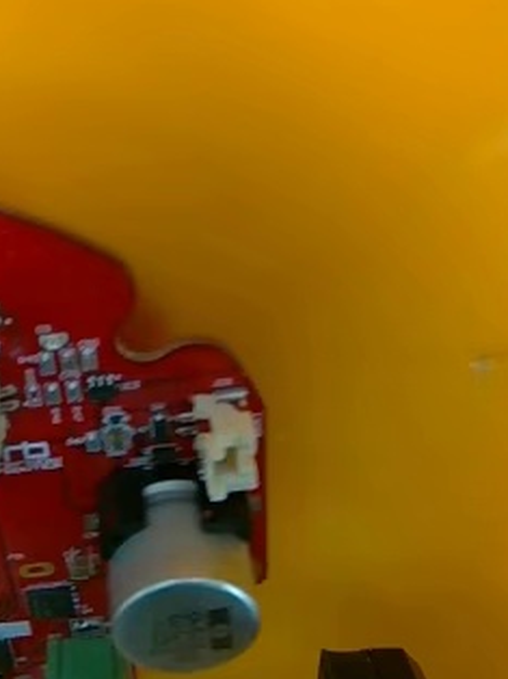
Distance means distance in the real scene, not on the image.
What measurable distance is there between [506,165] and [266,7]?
0.033 m

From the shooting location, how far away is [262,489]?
10.5cm

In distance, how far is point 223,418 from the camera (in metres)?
0.090

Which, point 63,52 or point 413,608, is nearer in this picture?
point 63,52

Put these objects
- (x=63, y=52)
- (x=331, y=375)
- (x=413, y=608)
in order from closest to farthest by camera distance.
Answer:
(x=63, y=52) < (x=331, y=375) < (x=413, y=608)

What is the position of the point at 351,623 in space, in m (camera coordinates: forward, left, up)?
(0.128, -0.014, -0.041)

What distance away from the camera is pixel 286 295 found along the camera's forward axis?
0.102m

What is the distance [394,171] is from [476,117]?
0.010 meters

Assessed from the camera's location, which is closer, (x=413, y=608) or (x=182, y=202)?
(x=182, y=202)

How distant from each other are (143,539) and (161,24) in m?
0.054

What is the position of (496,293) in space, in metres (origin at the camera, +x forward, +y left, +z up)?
(0.107, -0.029, 0.006)

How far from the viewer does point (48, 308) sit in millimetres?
84

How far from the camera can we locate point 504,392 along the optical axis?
11.4 cm

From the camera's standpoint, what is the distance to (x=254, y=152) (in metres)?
0.093

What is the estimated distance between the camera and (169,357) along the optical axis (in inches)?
3.51

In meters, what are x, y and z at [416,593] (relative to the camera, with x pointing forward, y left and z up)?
(0.127, -0.023, -0.036)

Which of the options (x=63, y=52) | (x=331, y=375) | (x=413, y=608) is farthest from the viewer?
(x=413, y=608)

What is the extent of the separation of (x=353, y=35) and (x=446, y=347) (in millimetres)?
40

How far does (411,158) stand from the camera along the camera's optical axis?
0.097 metres

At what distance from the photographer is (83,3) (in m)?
0.083

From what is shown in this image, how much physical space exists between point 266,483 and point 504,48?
0.060 m
